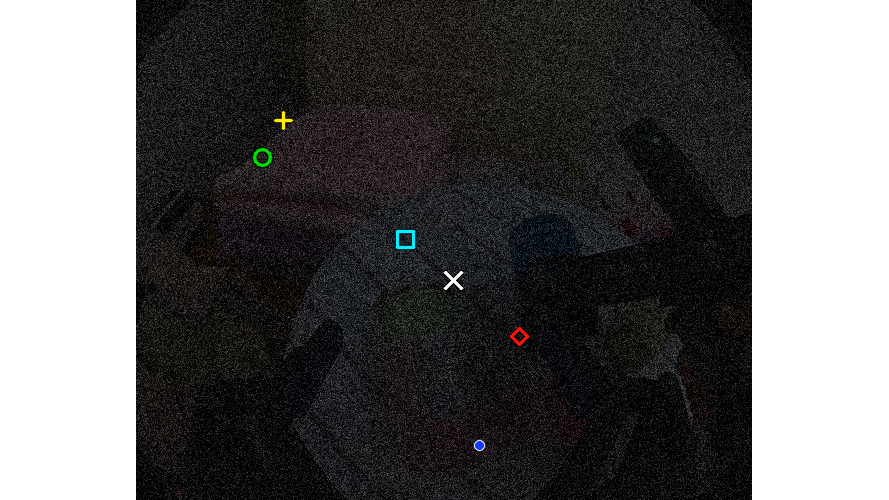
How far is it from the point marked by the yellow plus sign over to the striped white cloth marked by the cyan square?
roughly 330.9 centimetres
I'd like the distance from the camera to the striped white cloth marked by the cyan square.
roughly 28.1 centimetres
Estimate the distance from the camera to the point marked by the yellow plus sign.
roughly 226.4 centimetres
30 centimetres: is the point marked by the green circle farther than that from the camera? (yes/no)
yes
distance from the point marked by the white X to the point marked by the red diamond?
roughly 8.9 centimetres
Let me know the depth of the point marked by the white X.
roughly 24.8 centimetres
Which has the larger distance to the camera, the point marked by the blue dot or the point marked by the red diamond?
the point marked by the red diamond
